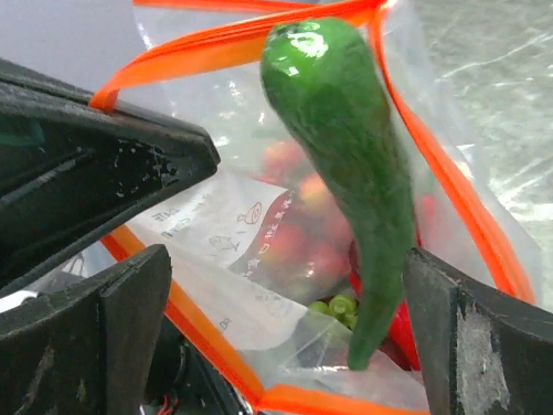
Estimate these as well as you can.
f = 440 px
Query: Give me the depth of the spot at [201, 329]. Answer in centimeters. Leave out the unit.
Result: 19
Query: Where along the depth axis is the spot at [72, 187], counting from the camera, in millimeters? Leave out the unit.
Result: 128
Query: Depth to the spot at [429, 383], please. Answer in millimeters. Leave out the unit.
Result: 119
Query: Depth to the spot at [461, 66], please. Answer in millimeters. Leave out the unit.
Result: 410
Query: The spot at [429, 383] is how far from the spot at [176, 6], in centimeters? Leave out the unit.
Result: 30
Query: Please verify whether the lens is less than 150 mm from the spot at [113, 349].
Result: yes
